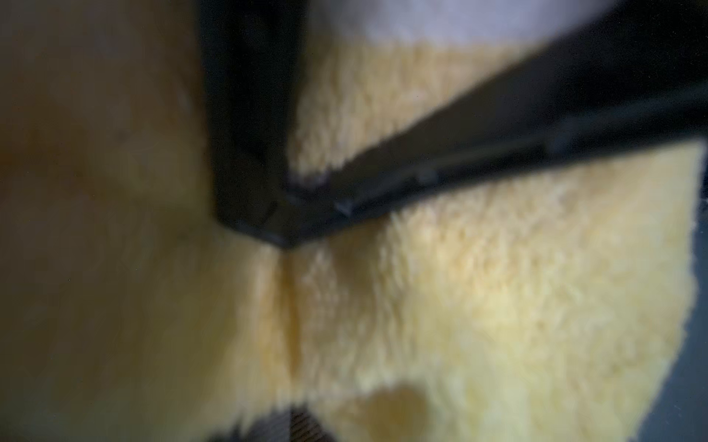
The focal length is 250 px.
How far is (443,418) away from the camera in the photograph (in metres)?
0.064

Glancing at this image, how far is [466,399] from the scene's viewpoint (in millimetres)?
63

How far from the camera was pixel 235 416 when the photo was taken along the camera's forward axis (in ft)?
0.207

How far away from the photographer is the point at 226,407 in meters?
0.062

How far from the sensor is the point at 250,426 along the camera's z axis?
0.230ft

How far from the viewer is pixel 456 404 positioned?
0.208ft

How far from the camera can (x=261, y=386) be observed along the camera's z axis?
0.064 m

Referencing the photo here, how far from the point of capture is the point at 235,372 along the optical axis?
2.39 inches
